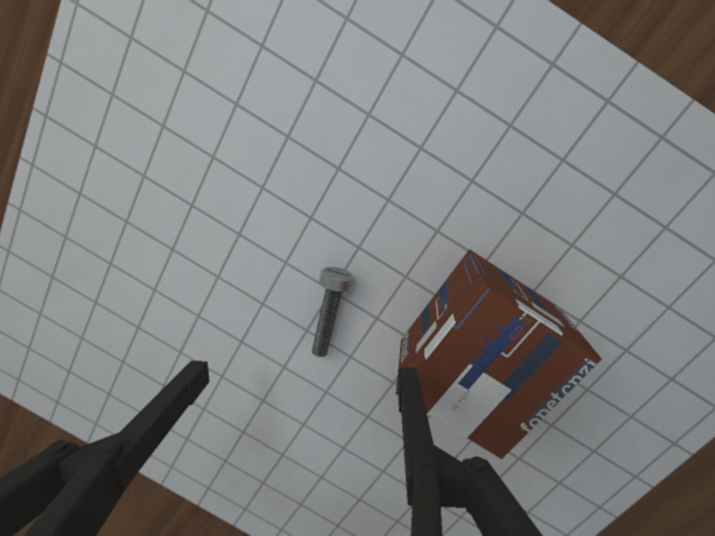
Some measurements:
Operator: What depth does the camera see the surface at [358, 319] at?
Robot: 24.3 centimetres
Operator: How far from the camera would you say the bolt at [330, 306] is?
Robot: 22.8 centimetres
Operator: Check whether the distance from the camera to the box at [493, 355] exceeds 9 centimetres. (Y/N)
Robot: Y
